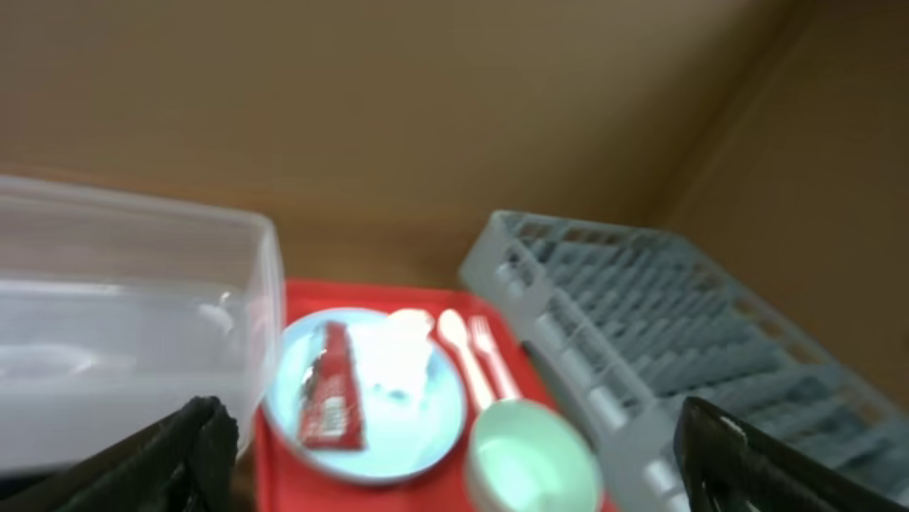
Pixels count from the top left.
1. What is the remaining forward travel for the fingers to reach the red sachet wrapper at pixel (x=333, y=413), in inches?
8.5 inches
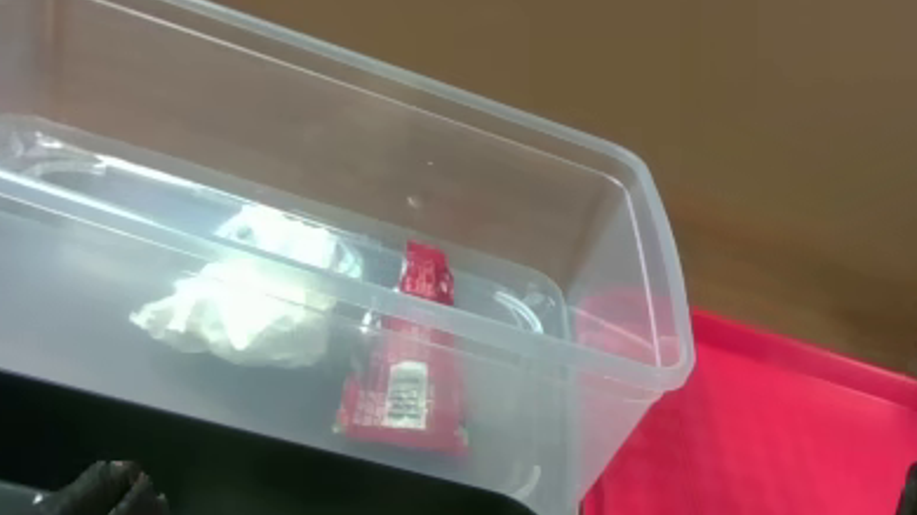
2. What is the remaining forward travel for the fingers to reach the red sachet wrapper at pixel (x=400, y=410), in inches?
5.4 inches
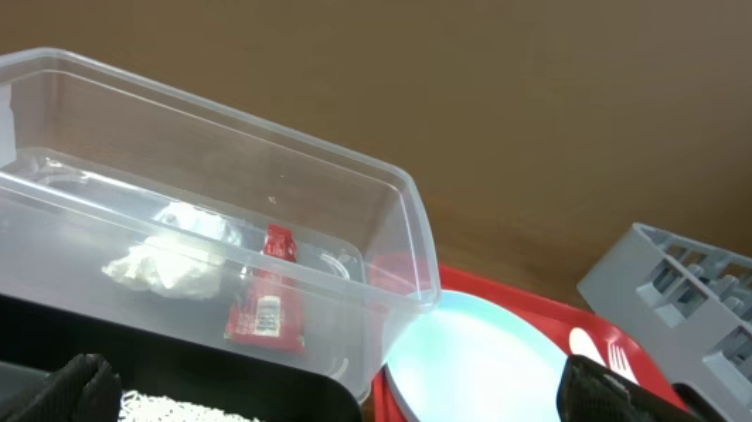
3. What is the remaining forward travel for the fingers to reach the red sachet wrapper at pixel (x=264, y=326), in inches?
5.4 inches
